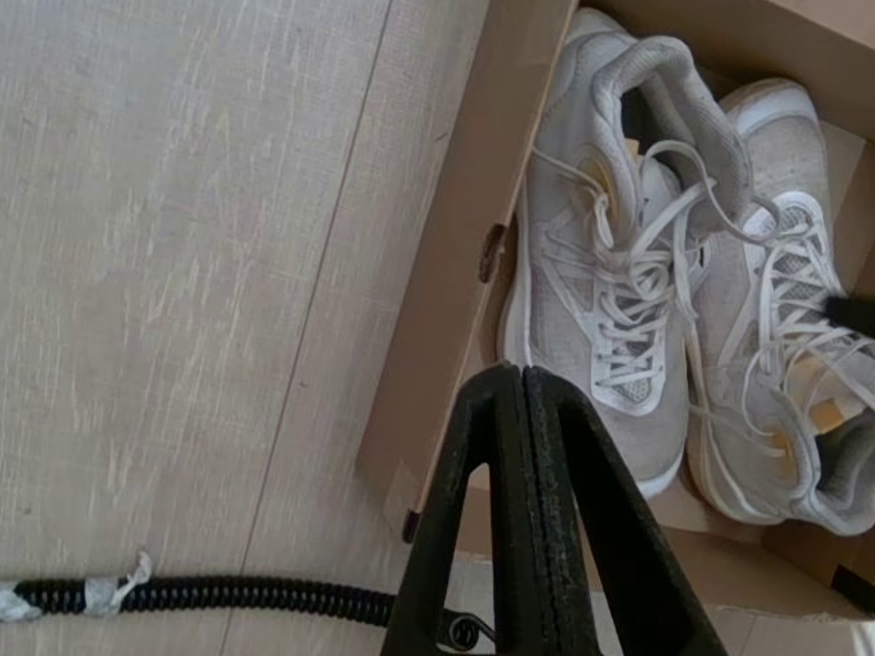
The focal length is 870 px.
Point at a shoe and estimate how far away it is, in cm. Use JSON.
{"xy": [814, 419], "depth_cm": 49.9}
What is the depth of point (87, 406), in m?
0.501
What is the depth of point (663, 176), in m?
0.453
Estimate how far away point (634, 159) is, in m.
0.454
